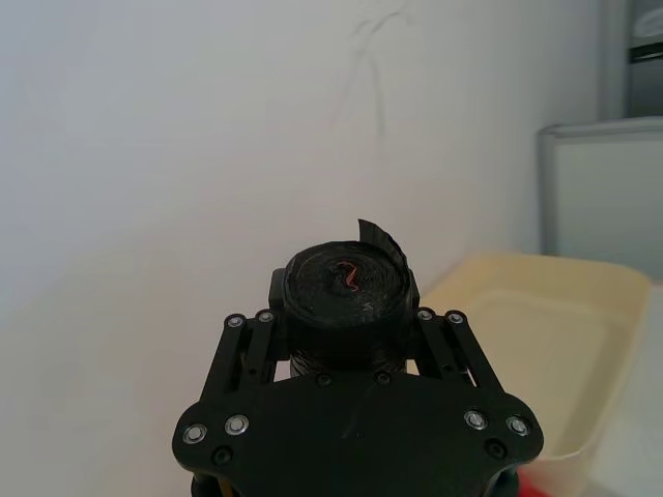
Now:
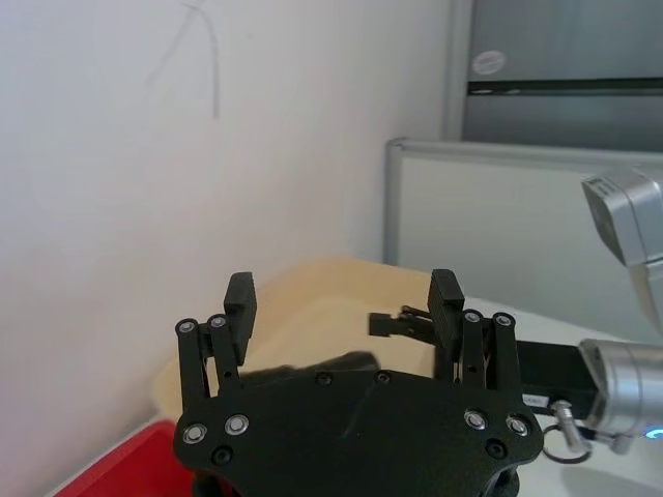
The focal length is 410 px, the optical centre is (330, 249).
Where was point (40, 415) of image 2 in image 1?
hidden
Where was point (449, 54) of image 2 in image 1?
[603, 23]
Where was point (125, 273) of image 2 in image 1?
hidden
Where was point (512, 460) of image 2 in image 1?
on the gripper
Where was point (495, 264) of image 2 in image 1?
out of view
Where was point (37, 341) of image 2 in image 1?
hidden
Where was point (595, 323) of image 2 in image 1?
out of view
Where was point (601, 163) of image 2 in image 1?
out of view
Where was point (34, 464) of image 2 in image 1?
hidden
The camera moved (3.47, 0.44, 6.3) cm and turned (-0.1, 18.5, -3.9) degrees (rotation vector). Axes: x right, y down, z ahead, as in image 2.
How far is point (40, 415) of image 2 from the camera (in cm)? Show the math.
Match in image 1: hidden, so can't triangulate
Depth ≈ 35.5 cm
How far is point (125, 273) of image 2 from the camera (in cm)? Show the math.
Match in image 1: hidden, so can't triangulate
Depth ≈ 41.4 cm
